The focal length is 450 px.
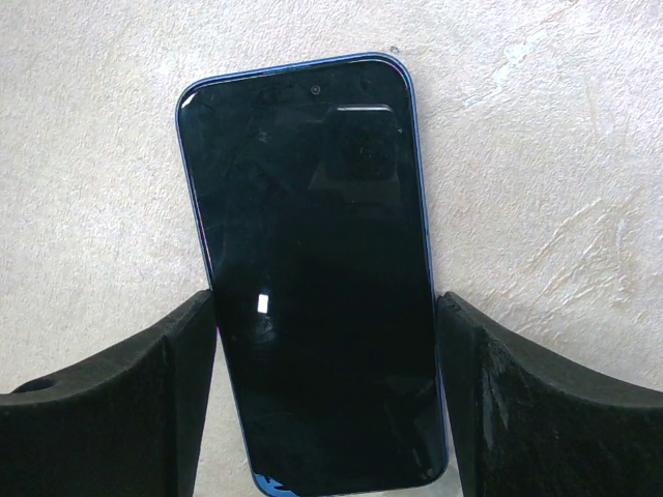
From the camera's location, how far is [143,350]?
0.308ft

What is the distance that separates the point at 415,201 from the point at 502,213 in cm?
3.1

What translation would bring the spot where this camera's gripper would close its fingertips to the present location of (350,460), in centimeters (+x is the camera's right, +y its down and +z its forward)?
(0.8, 5.7, 0.8)

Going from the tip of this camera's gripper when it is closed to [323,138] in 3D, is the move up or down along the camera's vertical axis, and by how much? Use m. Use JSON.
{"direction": "up", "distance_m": 0.050}

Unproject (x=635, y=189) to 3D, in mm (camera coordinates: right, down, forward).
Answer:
(94, -18, 137)

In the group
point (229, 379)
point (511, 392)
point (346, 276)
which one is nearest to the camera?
point (511, 392)

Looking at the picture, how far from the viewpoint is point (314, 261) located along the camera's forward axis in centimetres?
14.1

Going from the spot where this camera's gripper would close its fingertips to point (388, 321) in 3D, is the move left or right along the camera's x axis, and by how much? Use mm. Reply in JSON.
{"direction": "right", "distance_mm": 19}

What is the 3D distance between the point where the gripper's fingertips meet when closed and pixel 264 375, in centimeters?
3.3

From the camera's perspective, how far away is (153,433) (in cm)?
9.2

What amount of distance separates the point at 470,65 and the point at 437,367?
9.6cm

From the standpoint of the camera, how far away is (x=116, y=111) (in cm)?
15.2

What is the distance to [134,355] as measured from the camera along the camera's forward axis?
3.61 inches

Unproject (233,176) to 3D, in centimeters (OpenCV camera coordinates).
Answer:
(-2.9, -2.2, 13.6)

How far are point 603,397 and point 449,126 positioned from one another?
96 millimetres

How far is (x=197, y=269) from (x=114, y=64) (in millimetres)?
73

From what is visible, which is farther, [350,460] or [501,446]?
[350,460]

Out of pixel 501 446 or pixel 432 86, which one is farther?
pixel 432 86

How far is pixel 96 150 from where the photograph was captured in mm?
155

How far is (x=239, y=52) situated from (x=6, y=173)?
9.6 cm

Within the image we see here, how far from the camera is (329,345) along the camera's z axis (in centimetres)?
14.7

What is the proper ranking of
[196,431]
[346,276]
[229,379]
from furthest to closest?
[229,379] → [346,276] → [196,431]

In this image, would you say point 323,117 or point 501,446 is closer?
point 501,446

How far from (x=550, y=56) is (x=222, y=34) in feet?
0.330

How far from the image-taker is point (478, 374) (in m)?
0.105

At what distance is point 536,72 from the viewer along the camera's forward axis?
0.134m

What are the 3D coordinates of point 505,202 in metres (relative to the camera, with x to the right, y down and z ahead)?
(0.055, -0.015, 0.143)
